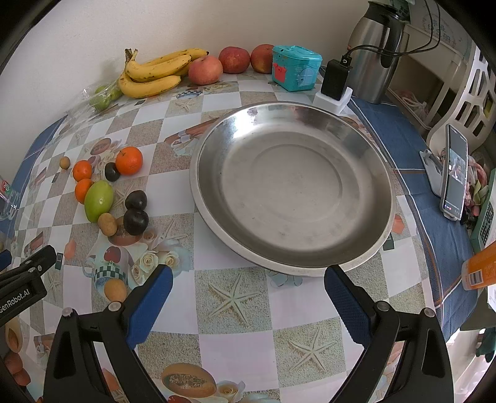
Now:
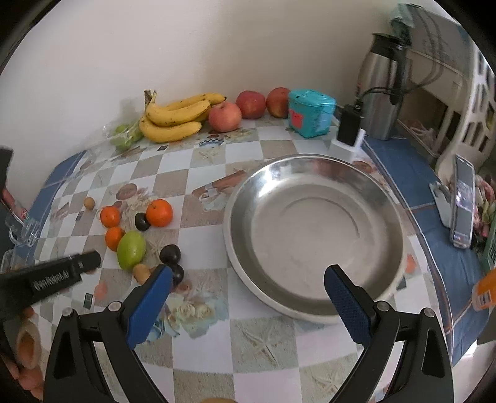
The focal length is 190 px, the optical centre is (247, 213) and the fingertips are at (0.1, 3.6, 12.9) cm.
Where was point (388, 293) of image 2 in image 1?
[375, 251]
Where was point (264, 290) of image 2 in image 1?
[235, 238]
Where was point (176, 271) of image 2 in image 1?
[140, 217]
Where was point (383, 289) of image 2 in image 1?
[368, 246]
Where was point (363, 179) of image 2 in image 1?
[347, 129]
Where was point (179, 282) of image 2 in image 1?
[143, 229]
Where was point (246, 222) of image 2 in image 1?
[217, 166]
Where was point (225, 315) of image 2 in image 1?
[189, 265]
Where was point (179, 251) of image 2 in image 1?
[145, 197]
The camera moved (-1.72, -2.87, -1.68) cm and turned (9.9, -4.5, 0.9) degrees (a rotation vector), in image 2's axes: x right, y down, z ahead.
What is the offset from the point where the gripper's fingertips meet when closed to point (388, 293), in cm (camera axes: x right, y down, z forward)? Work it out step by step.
In image 1: (375, 251)
Lens distortion: too large to triangulate
Depth by eye: about 14.3 cm
Right of the camera: about 14.6 cm
Down from the camera: about 8.3 cm
From the fingertips = (right, down, depth) - fingertips = (14.6, 8.3, 14.3) - (0.1, 3.6, 12.9) = (14.5, 4.7, 1.4) cm
Between the fingers? no
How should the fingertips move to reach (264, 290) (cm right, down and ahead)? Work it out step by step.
In image 1: (235, 238)
Lens distortion: too large to triangulate
Depth by eye: about 17.0 cm
Right of the camera: about 1.6 cm
Down from the camera: about 7.3 cm
From the fingertips = (right, down, depth) - fingertips = (1.6, 7.3, 17.0) - (0.1, 3.6, 12.9) = (1.5, 3.7, 4.1) cm
Between the fingers? no
